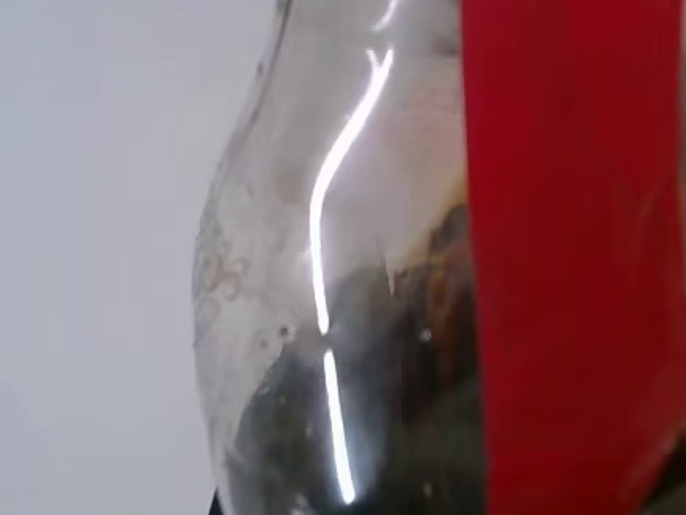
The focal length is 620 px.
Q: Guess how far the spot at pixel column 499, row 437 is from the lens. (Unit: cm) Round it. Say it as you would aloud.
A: Seven centimetres.
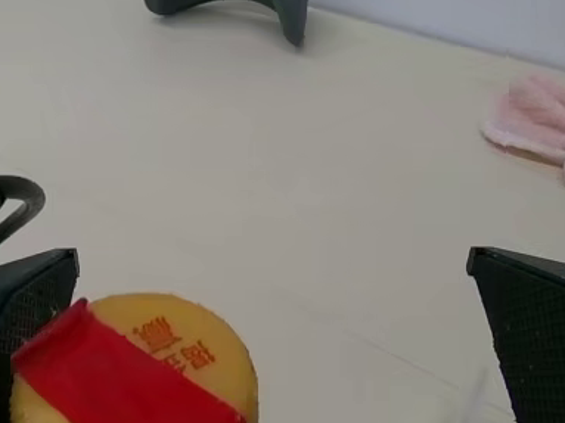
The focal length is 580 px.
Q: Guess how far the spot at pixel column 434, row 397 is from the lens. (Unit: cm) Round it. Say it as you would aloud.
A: Twenty-nine centimetres.
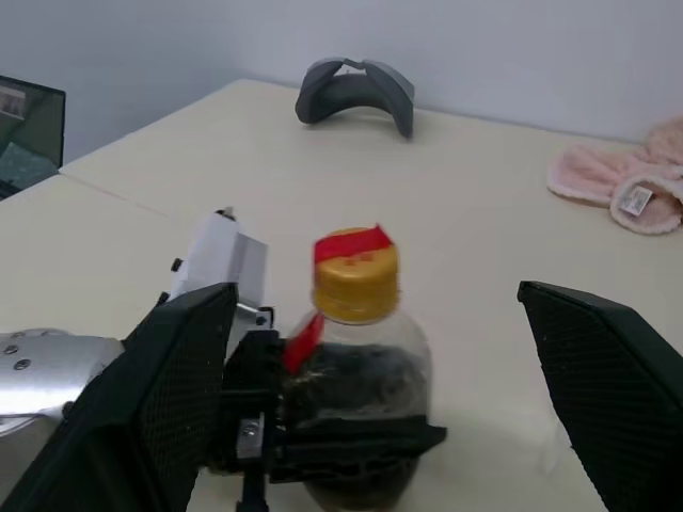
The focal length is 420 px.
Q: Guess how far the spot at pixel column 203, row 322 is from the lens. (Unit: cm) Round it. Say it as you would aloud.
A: Eight centimetres.
